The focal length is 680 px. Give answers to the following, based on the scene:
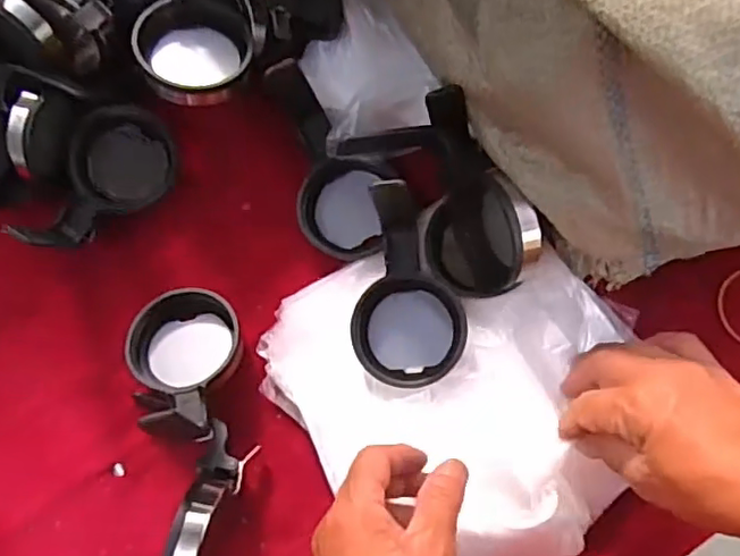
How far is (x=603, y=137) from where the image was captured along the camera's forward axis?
1.105ft

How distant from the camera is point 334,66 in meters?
0.456

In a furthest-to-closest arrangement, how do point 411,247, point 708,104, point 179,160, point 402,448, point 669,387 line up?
1. point 179,160
2. point 411,247
3. point 402,448
4. point 669,387
5. point 708,104

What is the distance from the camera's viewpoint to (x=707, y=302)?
419mm

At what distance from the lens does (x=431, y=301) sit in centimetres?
42.6

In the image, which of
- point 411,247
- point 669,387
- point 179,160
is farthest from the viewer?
point 179,160

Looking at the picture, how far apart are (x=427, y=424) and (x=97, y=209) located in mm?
258

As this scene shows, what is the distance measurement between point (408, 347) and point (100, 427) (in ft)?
0.683

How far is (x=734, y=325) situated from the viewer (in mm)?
417

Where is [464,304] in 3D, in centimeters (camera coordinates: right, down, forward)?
(6.1, 1.7, 42.9)

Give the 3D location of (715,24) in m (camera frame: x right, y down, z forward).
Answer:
(0.148, -0.109, 0.284)

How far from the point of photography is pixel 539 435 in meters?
0.388

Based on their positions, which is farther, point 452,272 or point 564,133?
point 452,272

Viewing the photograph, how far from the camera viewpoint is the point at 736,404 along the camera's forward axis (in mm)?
312

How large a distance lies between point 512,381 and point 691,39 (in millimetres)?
211

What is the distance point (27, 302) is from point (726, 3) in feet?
1.459

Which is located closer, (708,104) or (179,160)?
(708,104)

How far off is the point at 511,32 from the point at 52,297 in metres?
0.340

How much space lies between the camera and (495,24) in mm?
345

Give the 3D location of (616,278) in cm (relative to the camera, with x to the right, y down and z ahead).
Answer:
(14.7, 0.0, 39.5)

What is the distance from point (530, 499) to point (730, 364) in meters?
0.161

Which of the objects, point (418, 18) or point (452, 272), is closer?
point (418, 18)

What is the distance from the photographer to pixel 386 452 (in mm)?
352
